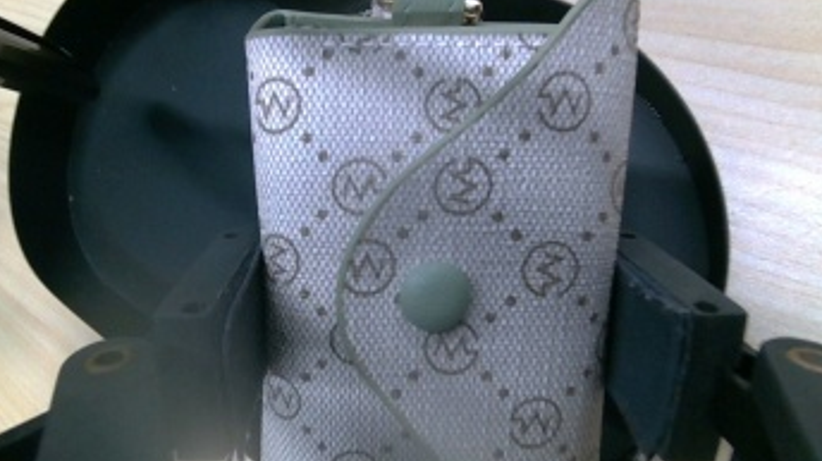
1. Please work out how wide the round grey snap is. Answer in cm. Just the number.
1.0
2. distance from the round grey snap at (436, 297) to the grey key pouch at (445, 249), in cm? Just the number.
0.7
